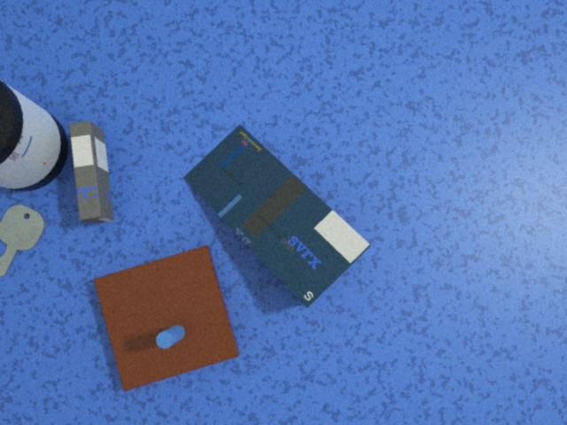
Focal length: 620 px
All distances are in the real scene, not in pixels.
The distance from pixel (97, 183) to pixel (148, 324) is 0.094 m.
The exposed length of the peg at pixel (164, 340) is 0.043 m.
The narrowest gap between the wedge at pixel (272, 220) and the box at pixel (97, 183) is 0.049 m.
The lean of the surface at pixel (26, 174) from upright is 0 degrees.
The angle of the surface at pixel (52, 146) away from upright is 0 degrees.
